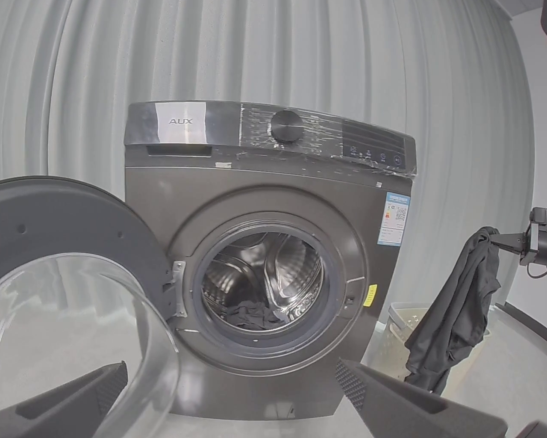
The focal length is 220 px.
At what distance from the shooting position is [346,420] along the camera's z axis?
56.8 cm

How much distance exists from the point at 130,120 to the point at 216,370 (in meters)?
0.59

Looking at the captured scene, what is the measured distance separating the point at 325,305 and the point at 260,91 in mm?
851

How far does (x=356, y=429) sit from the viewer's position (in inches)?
20.99

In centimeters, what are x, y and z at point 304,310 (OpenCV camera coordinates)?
(9.2, 25.1, 59.3)

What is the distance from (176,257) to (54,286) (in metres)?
0.26

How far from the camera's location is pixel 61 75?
2.079 feet

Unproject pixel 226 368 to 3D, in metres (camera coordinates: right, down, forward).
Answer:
(-0.106, 0.370, 0.467)

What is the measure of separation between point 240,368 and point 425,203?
1218 millimetres

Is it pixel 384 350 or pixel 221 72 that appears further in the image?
pixel 221 72

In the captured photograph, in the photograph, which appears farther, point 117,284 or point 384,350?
point 384,350

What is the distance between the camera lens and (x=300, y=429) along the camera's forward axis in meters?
0.52

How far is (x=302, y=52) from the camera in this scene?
90.6cm

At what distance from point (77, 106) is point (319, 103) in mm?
1044

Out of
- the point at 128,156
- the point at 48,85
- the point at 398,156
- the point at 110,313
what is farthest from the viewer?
the point at 48,85

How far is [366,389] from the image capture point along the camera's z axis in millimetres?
73

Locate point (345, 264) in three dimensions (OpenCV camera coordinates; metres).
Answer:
(0.159, 0.094, 0.477)

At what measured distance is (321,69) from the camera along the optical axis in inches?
35.12

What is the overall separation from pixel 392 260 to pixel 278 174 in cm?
32.4

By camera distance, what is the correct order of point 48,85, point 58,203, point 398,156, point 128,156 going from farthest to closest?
point 48,85
point 398,156
point 128,156
point 58,203

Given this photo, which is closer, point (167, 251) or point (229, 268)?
point (167, 251)

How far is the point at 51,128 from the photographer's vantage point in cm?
65.7

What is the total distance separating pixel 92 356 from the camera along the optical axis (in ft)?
0.67
